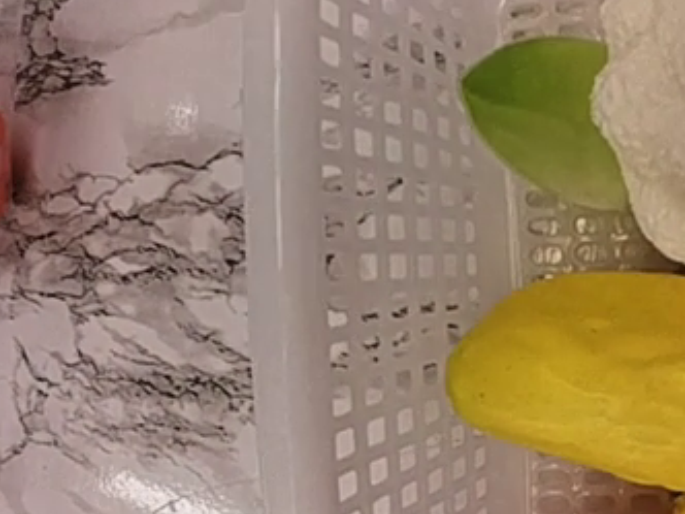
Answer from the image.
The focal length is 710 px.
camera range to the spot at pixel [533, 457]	23 centimeters.
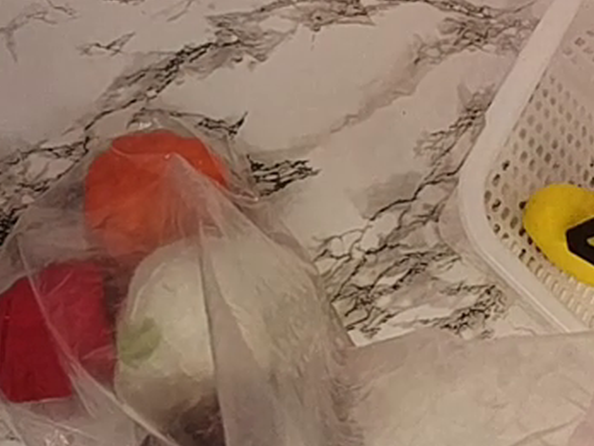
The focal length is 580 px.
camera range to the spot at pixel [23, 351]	24 centimeters.
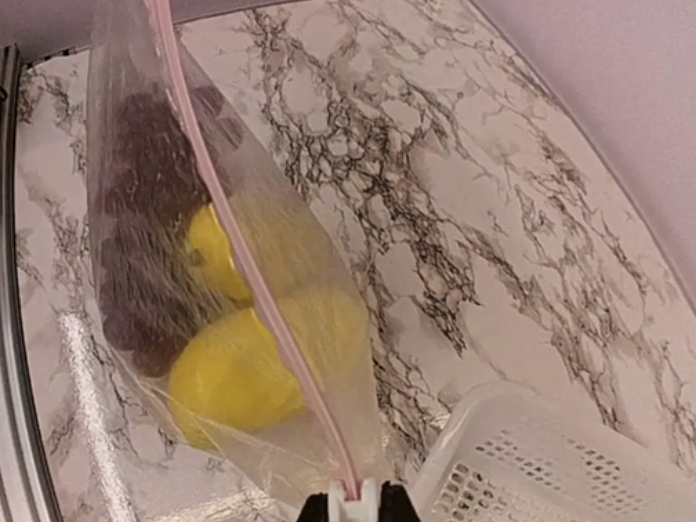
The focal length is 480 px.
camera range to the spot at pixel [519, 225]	50 centimeters.
